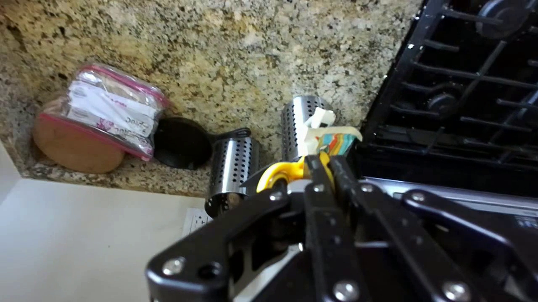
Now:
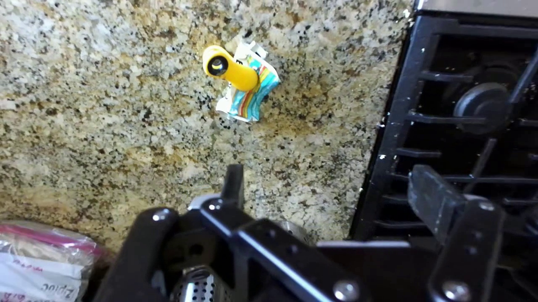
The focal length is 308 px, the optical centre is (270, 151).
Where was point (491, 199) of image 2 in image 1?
[487, 98]
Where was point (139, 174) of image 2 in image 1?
[209, 35]
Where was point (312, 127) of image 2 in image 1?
[359, 11]
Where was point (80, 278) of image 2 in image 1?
[153, 118]
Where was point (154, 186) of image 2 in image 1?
[218, 48]
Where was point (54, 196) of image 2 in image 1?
[136, 46]
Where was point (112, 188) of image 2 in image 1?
[184, 46]
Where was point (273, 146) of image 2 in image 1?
[324, 24]
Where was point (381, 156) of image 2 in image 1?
[410, 45]
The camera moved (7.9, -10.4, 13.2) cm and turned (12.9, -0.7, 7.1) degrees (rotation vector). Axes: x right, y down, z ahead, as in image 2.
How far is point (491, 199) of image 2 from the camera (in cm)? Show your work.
In image 1: (487, 98)
Lens distortion: small
With the camera's turn undone = (487, 98) rotated by (-12.9, 0.7, -7.1) degrees = (484, 141)
Shift in y = 141 - 199 = -58 px
Pixels from centre = 141 - 151 = -10 px
Depth = (focal length * move down - pixels from centre * move ahead) / shift = (308 * (-10.4) - (-10) * 13.2) / (-58) = (-3203.2 - (-132)) / (-58) = -3071.2 / (-58) = 53.0 cm
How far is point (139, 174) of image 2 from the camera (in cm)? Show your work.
In image 1: (209, 35)
Lens distortion: small
With the camera's turn undone = (209, 35) rotated by (-12.9, 0.7, -7.1) degrees = (207, 117)
Shift in x = 207 - 139 = 68 px
Pixels from centre = 207 - 270 = -63 px
Depth = (focal length * move right - pixels from centre * move ahead) / shift = (308 * 7.9 - (-63) * 13.2) / 68 = (2433.2 - (-831.6)) / 68 = 3264.8 / 68 = 48.0 cm
